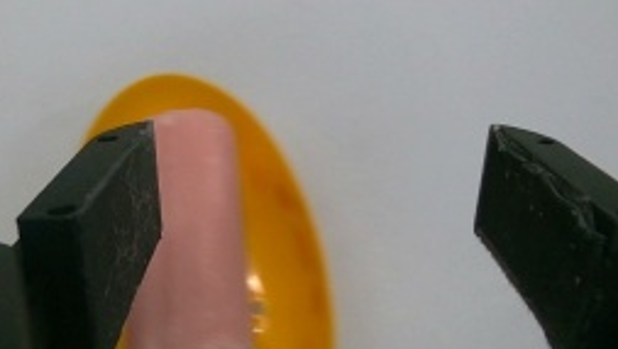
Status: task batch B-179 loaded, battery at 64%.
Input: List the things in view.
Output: In view are a pink sausage-shaped cylinder, an orange dish, a pale surface and two black gripper jaws.
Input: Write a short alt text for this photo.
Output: A pink cylinder lies in an orange oval dish on a pale surface, seen between two black gripper jaws.
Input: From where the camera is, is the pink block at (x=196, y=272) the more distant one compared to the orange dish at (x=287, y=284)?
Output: No.
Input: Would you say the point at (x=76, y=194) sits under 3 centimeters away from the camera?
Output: No.
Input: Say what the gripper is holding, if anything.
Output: Nothing; its jaws are open.
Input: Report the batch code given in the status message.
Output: The batch code is B-179.
